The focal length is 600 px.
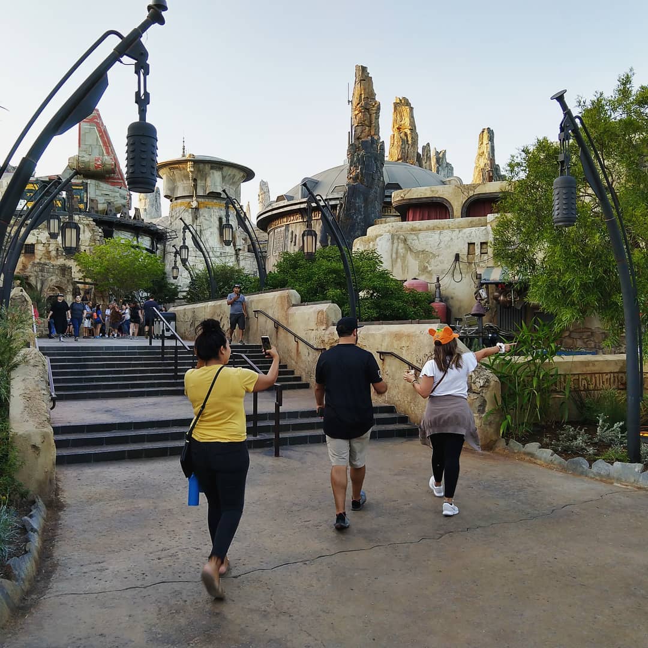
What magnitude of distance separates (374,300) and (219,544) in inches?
496

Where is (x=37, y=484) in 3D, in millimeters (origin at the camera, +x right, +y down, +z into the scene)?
(-2421, 1356, 5090)

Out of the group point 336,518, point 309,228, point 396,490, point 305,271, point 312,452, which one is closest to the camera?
point 336,518

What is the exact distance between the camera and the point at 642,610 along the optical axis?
3.41m

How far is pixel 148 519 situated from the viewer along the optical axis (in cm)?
494

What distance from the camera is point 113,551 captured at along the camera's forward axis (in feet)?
14.0

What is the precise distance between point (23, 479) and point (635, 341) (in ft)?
20.9

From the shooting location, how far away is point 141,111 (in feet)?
20.3

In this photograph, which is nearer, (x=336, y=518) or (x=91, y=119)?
(x=336, y=518)

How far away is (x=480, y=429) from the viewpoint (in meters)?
7.72

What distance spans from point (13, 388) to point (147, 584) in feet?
9.86

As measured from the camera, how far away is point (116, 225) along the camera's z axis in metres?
48.6

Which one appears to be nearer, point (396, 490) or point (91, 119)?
point (396, 490)

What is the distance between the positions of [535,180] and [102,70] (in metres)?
9.14

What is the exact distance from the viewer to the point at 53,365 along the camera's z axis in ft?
38.6

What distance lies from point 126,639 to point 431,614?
162 centimetres

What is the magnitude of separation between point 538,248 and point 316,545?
31.4 feet

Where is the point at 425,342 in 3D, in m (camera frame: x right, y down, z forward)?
(1.49, 0.27, 8.87)

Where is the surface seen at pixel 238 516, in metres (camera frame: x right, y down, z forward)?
(-0.50, 1.13, 3.54)

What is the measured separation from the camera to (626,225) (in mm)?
10406

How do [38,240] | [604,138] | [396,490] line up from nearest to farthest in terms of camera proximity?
[396,490] < [604,138] < [38,240]

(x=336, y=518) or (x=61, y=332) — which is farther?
(x=61, y=332)

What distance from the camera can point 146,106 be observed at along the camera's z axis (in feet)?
20.3
